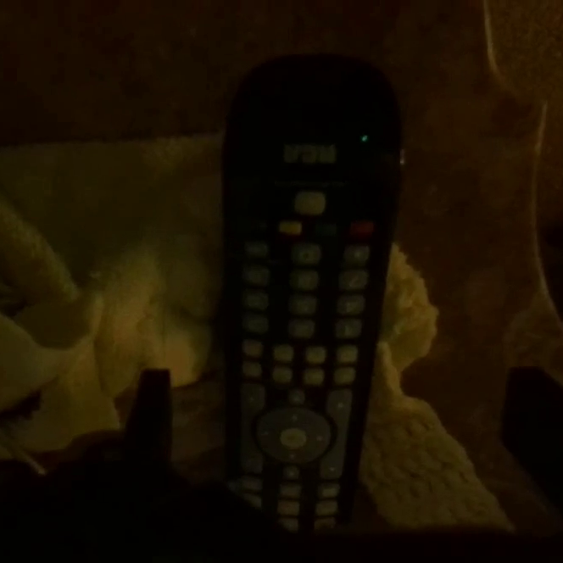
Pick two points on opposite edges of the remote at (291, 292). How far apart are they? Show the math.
Physical span ≈ 4.7 cm
Edge pixels: (223, 291), (383, 294)
Span in the image = √((383 - 223)² + (294 - 291)²) = 160 px
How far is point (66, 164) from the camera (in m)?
0.207
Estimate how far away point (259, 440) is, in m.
0.212
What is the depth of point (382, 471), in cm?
25.4
